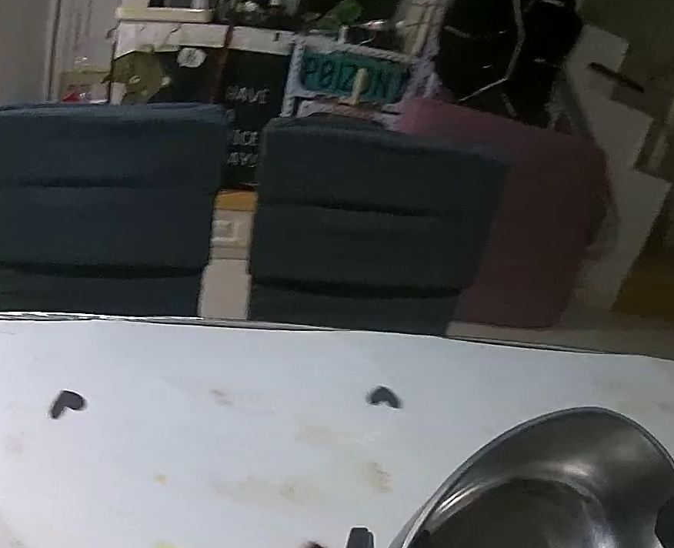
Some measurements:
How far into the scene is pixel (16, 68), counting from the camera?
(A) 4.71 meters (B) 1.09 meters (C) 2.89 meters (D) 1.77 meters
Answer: D
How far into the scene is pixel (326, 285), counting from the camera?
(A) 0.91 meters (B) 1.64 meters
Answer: A
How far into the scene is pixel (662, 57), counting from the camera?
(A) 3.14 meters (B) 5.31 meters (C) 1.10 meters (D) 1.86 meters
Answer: D
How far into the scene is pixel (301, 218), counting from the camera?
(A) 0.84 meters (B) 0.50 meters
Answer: A
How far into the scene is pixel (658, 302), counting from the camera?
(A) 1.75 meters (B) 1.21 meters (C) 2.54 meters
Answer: C
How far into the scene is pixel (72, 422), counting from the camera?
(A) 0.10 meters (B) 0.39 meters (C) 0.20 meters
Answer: B
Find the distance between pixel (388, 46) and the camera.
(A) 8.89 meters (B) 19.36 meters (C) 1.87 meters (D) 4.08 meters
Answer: C
